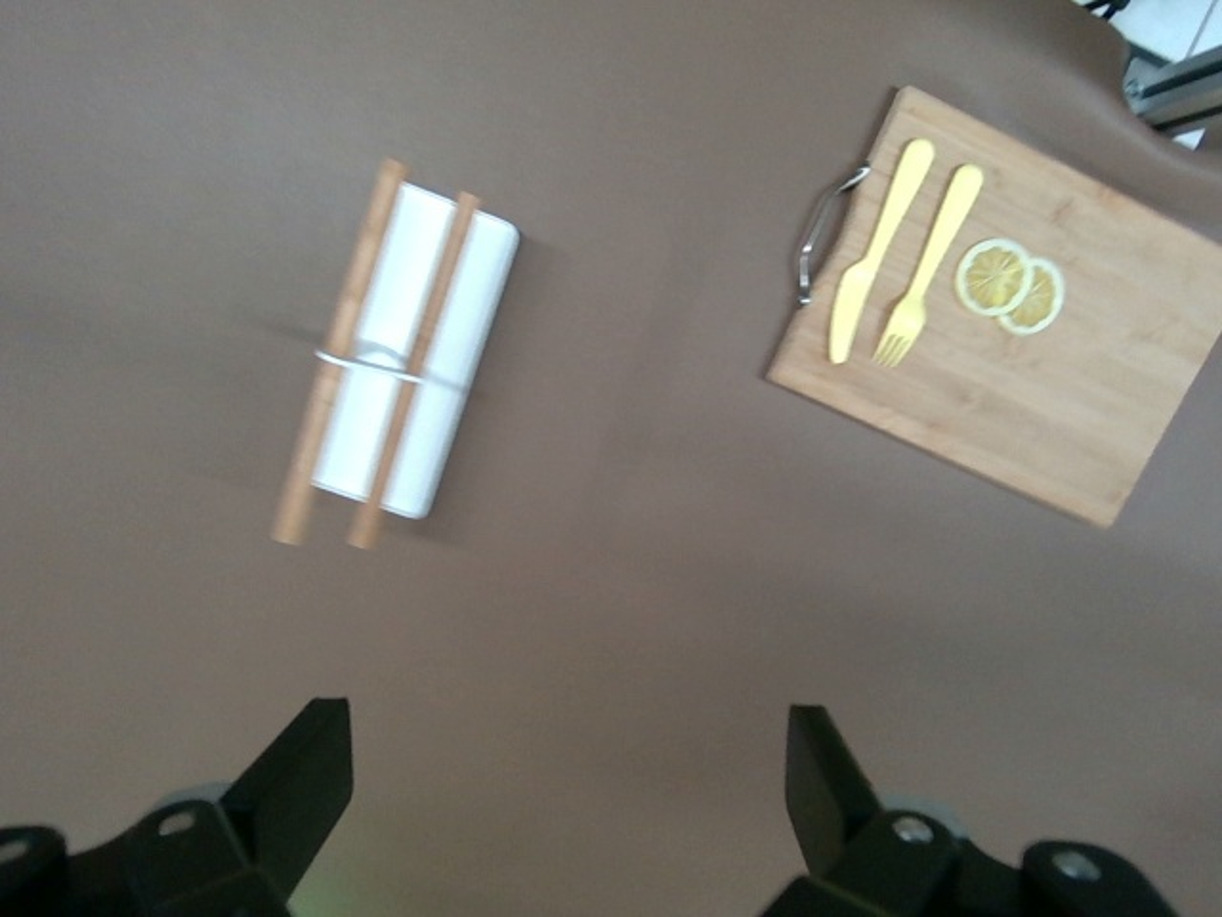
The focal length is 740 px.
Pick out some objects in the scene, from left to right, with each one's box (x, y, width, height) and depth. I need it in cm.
- wooden stick: [271, 159, 138, 385], 45.9 cm
- white rectangular tray: [313, 183, 206, 335], 54.6 cm
- wooden stick: [348, 193, 131, 357], 49.4 cm
- wooden cutting board: [768, 88, 454, 437], 61.1 cm
- yellow knife: [829, 138, 105, 225], 55.7 cm
- yellow fork: [874, 164, 109, 203], 57.7 cm
- lemon slice: [955, 239, 78, 78], 58.2 cm
- lemon slice: [999, 258, 66, 78], 58.9 cm

